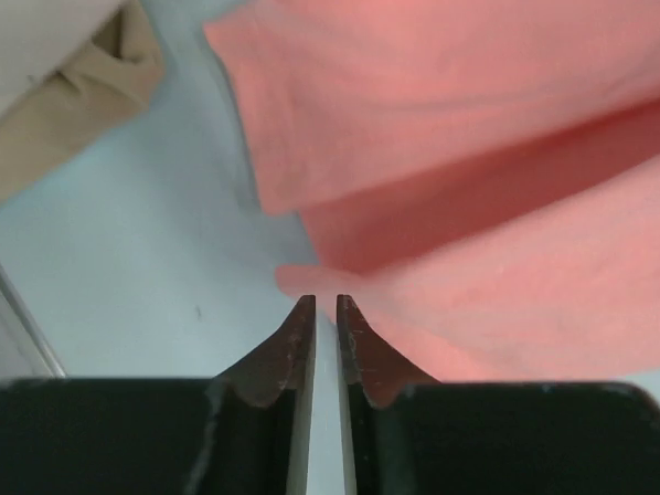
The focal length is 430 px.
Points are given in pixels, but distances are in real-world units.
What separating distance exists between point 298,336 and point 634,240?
0.157 metres

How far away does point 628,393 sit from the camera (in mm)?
33

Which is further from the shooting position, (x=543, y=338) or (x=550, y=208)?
(x=543, y=338)

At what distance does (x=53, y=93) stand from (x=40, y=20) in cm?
3.7

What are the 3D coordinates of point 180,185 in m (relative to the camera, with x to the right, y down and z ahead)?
(-0.080, -0.033, 0.224)

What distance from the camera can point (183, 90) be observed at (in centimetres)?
21.1

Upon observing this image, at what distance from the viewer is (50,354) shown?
269mm

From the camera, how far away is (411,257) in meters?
0.195

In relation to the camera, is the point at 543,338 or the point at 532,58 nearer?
the point at 532,58

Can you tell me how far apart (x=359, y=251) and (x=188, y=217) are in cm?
9.5

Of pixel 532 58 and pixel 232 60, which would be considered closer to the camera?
pixel 532 58

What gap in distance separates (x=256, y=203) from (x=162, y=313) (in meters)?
0.090

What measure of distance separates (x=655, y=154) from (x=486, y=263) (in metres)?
0.078

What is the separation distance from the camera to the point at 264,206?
217mm

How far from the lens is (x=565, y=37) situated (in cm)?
17.6

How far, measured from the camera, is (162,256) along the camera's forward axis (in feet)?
0.780

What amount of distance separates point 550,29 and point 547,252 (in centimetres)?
9.2

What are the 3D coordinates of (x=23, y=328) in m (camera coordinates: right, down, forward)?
(-0.196, 0.052, 0.267)

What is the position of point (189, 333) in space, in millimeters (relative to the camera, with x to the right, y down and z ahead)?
(-83, 50, 249)

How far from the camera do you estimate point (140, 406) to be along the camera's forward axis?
0.032m

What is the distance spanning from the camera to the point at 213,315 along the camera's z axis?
0.243 metres
